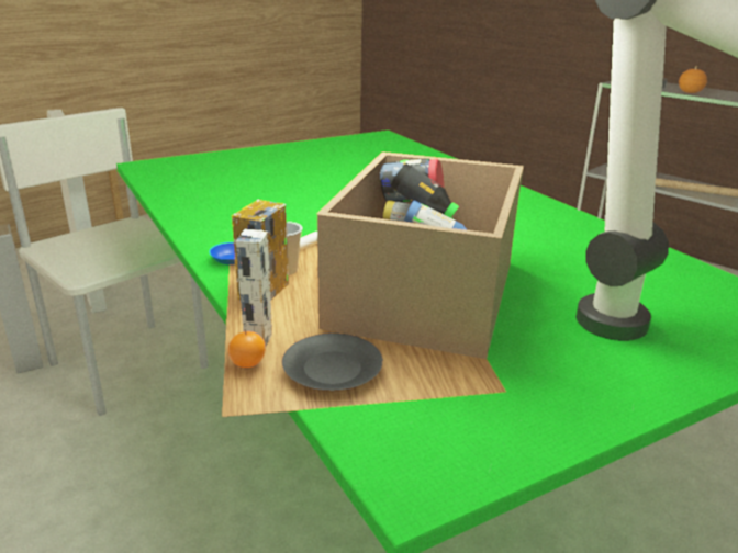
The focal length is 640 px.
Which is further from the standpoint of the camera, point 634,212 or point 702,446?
point 702,446

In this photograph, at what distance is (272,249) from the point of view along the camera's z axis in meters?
1.210

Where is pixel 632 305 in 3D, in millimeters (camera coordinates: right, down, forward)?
(462, 51, 1137)

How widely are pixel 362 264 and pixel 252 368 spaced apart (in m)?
0.248

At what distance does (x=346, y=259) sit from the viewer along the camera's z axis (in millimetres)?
1074

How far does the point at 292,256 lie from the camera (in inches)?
52.09

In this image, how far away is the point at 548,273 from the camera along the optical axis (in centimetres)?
137.9

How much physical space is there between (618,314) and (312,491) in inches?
39.68

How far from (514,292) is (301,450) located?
3.027 ft

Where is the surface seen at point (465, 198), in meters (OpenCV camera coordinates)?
(0.205, -0.168, 1.374)

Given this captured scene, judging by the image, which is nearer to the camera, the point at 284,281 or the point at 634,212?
the point at 634,212

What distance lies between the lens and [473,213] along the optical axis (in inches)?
54.46

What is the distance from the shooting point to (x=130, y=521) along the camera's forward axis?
1.649 meters

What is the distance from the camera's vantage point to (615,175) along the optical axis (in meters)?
1.066

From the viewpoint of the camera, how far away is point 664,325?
1.193 metres

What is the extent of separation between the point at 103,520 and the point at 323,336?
97.9 centimetres

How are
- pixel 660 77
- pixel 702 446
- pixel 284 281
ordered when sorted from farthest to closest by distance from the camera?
pixel 702 446, pixel 284 281, pixel 660 77

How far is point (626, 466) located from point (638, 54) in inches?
51.50

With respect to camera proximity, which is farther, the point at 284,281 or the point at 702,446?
the point at 702,446

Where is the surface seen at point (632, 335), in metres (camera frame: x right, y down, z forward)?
(0.459, 0.103, 1.131)

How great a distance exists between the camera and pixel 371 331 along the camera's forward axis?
112.1 centimetres

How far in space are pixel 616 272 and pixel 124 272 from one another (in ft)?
4.646

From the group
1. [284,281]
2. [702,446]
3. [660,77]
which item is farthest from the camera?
[702,446]
